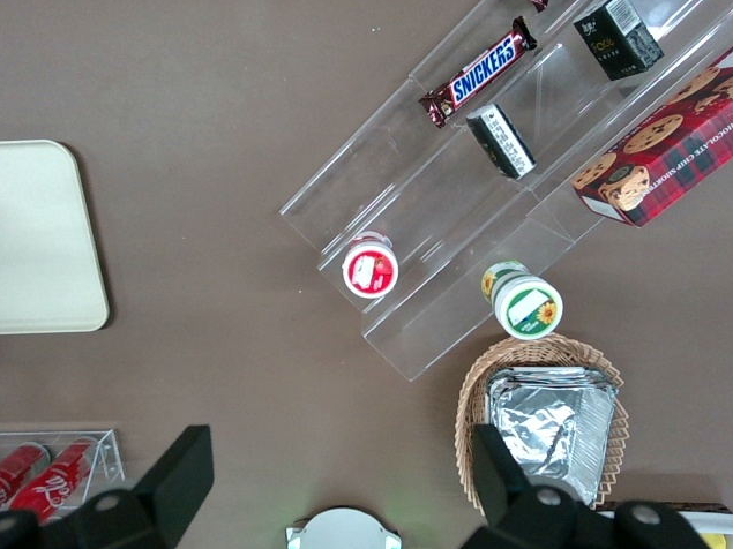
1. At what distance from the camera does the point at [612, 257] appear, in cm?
Its depth is about 59.6 cm.
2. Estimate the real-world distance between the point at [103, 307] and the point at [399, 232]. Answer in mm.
About 412 mm, straight-line.
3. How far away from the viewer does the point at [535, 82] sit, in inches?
Its depth is about 21.1 in.
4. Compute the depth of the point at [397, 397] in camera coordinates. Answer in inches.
26.1 in or so.
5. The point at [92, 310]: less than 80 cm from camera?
Yes
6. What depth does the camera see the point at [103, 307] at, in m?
Close to 0.628 m.
